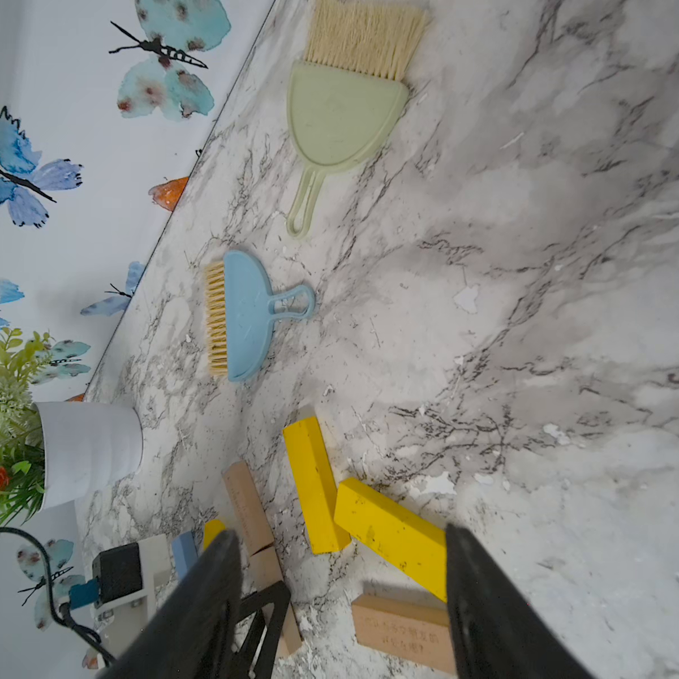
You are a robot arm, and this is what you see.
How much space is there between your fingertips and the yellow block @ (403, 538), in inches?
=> Something like 6.4 inches.
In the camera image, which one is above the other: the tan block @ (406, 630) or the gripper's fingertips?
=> The gripper's fingertips appear above the tan block @ (406, 630) in the camera image.
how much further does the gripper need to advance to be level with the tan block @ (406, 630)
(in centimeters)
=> Close to 7.4 centimeters.
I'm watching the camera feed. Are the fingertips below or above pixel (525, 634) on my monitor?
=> The fingertips appear above pixel (525, 634) in the image.
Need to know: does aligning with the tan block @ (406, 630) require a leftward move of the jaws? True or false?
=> False.
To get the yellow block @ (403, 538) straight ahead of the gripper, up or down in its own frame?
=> Move the gripper down.
